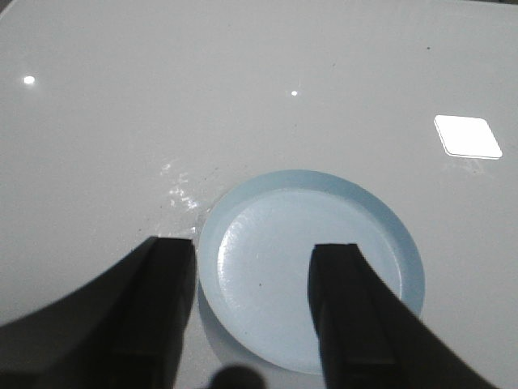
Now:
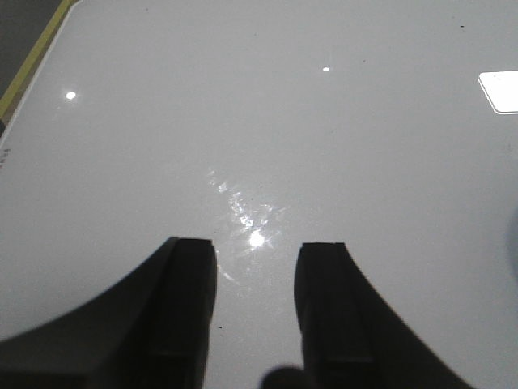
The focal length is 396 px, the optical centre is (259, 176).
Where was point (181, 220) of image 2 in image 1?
[126, 190]
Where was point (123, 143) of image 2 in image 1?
[73, 106]
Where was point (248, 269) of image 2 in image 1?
hidden
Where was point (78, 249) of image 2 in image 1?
[4, 207]
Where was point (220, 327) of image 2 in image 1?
hidden
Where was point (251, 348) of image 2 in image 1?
hidden
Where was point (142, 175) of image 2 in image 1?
[89, 140]
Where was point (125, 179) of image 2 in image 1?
[70, 142]
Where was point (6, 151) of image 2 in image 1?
out of view
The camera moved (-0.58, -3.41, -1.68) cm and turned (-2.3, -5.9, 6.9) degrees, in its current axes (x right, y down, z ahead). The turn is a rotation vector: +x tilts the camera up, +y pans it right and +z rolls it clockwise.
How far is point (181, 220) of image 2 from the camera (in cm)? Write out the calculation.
In image 1: (126, 190)
Lens distortion: small
Without the rotation = (126, 190) rotated by (2.3, 5.9, -6.9) degrees = (172, 187)
Disparity in y = 187 - 220 = -33 px
Pixels from centre = 187 - 176 = 11 px
Depth = (focal length * move down - pixels from centre * move ahead) / disparity = (396 * (-3.41) - 11 * (-1.68)) / (-33) = (-1350.36 - (-18.48)) / (-33) = -1331.88 / (-33) = 40.4 cm
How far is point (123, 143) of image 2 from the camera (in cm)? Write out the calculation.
In image 1: (73, 106)
Lens distortion: small
Without the rotation = (73, 106) rotated by (2.3, 5.9, -6.9) degrees = (112, 113)
Disparity in y = 113 - 143 = -30 px
Pixels from centre = 113 - 176 = -63 px
Depth = (focal length * move down - pixels from centre * move ahead) / disparity = (396 * (-3.41) - (-63) * (-1.68)) / (-30) = (-1350.36 - 105.84) / (-30) = -1456.2 / (-30) = 48.5 cm
